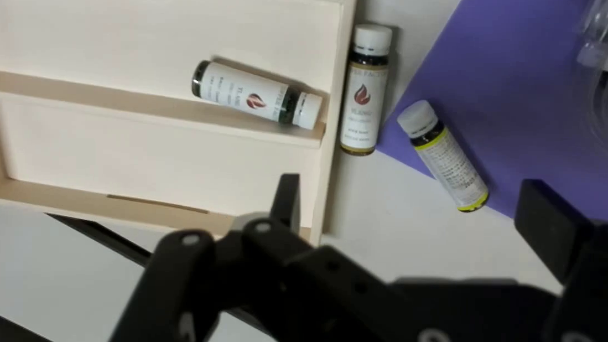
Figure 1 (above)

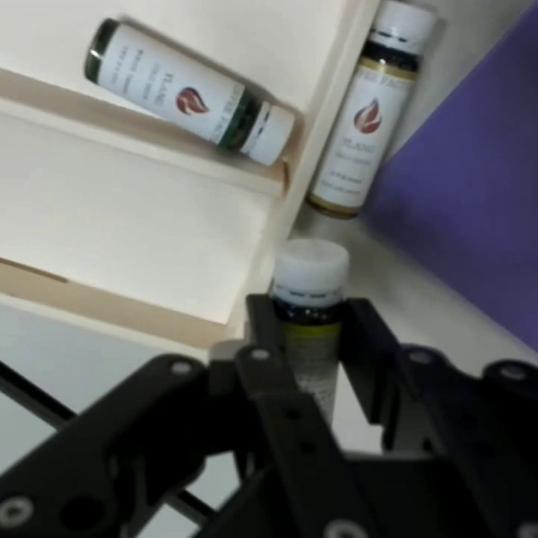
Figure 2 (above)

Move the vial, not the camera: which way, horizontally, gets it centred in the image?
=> right
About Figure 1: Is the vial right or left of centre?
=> right
